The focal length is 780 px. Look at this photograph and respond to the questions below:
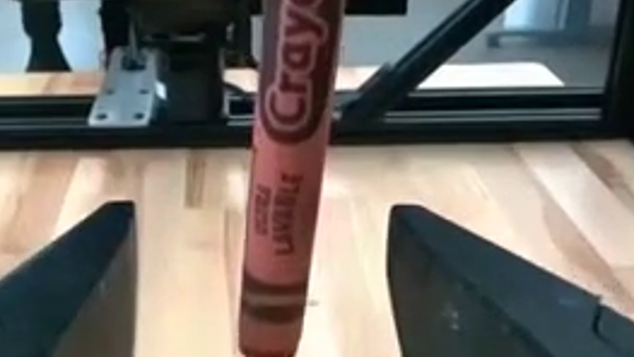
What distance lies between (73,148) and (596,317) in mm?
590

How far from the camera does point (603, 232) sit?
1.814 ft

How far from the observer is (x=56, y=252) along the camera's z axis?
0.09 meters

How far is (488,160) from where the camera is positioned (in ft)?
2.09

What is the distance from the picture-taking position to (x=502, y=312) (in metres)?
0.08

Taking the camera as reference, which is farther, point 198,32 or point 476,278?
point 198,32

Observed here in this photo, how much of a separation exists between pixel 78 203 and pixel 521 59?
9.829ft

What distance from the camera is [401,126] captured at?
2.147ft

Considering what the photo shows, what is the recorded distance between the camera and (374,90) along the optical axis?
2.101 feet

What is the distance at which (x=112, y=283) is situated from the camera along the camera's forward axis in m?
0.08

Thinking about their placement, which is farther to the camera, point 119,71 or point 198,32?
point 119,71

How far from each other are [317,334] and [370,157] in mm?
217

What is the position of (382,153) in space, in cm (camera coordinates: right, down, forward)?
(4.9, -2.1, 64.2)

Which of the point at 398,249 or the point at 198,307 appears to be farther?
the point at 198,307

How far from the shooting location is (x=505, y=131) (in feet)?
2.19

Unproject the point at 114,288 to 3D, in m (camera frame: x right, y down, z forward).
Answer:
(-0.022, 0.012, 0.084)

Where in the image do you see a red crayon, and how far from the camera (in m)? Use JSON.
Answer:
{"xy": [290, 22], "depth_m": 0.078}
